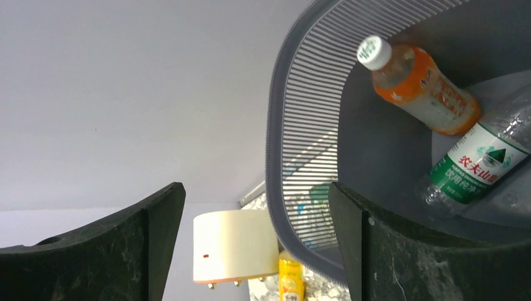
Q1. From the orange bottle, is the gripper toward the right or left edge of the image?
A1. Left.

Q2. To widen the gripper's gap from the green label, is a move to the left or to the right needed?
A2. Left.

Q3. On the screen, to get to the green label, which vertical direction does the orange bottle need to take?
A3. Down.

